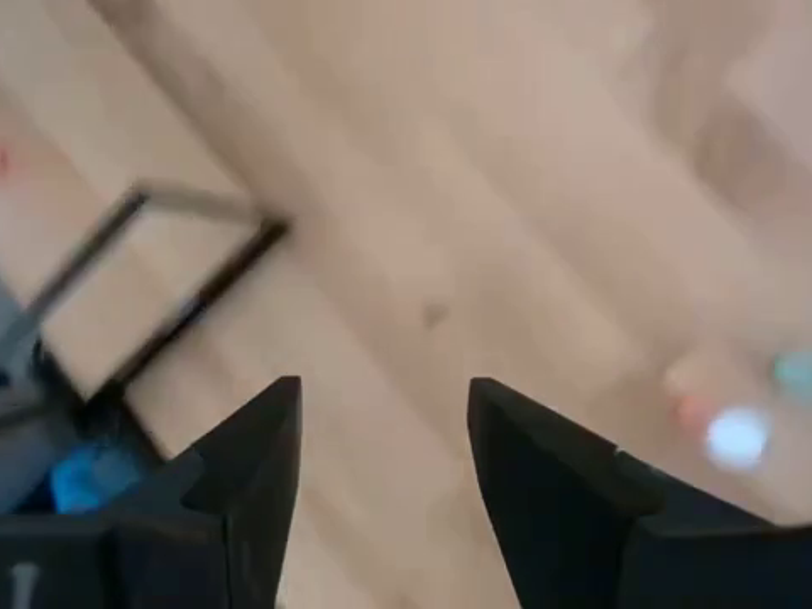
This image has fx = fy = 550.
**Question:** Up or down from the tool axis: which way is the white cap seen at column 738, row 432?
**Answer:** down

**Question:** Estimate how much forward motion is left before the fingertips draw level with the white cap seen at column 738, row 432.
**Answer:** 0.144 meters

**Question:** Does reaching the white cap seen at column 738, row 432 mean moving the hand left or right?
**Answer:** right

